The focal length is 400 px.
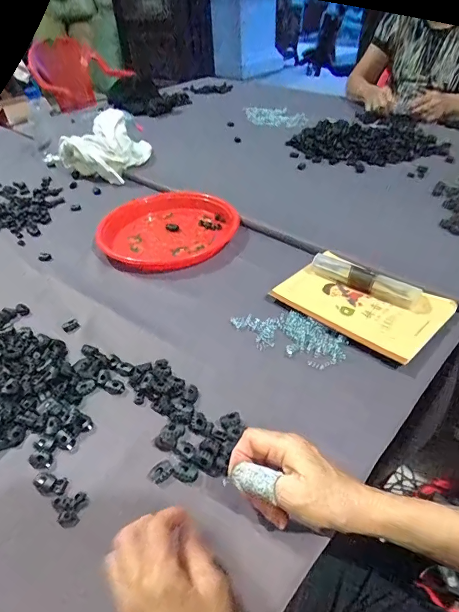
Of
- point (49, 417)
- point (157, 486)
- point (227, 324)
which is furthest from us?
point (227, 324)

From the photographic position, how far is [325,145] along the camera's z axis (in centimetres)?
99.6

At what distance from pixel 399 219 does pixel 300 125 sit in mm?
406

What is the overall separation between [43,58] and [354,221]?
1963mm

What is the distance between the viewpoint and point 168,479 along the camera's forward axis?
389mm

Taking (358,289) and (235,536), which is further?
(358,289)

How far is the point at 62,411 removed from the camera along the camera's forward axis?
1.478ft

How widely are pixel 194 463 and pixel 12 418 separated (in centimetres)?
21.0

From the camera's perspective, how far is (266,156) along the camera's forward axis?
109.6 centimetres

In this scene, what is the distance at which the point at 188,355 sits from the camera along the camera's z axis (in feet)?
1.69

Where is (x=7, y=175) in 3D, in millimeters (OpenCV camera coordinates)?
(-599, -351, 1082)

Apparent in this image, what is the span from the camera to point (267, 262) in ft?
2.34

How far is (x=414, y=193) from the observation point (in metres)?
1.01

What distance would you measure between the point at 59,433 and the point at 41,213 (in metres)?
0.60

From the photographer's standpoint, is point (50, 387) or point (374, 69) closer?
point (50, 387)

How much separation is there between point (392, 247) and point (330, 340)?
90.1 centimetres

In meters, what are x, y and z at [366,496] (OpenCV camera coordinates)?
(0.109, 0.152, 0.319)

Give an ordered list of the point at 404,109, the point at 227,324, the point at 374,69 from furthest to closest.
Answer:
the point at 374,69 > the point at 404,109 > the point at 227,324

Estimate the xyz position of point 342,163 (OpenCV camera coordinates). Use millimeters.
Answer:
(266, -337, 948)

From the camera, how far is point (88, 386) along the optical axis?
1.574ft

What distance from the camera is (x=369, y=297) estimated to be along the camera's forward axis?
56.4 centimetres

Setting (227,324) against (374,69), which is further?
(374,69)

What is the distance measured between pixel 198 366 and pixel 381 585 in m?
0.29
